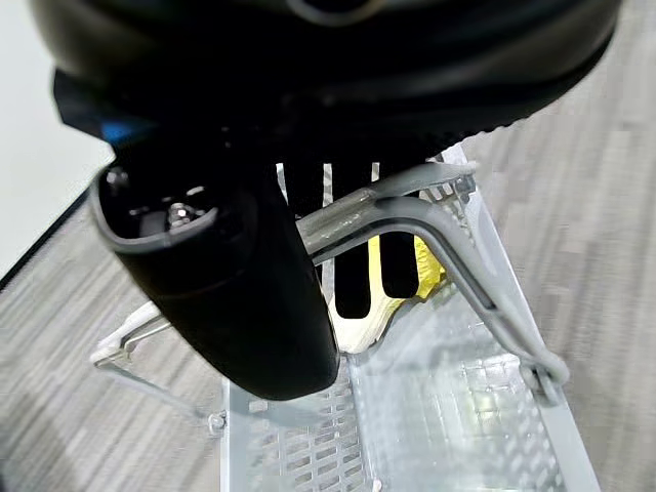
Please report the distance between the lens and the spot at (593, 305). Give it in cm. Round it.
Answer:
58
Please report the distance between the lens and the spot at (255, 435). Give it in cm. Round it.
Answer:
29
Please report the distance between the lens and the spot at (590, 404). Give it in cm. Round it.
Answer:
50
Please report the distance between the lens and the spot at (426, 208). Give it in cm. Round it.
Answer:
9
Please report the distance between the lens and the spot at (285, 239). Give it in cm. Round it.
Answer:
7
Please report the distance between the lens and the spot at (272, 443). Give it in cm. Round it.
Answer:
30
